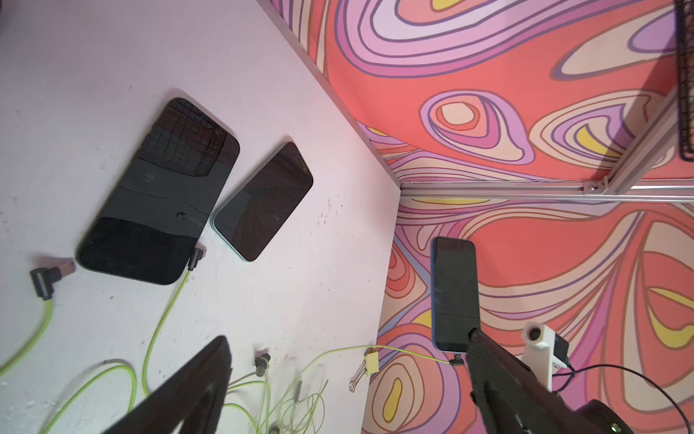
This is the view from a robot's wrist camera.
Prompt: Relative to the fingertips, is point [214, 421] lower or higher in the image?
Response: Lower.

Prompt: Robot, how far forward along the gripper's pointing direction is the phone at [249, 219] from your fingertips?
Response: ~186 millimetres.

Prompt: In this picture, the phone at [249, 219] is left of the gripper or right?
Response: Left.

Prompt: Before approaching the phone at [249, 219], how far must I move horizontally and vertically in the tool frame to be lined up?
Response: Left 114 millimetres and down 45 millimetres.

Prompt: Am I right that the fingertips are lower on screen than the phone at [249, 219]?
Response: Yes.

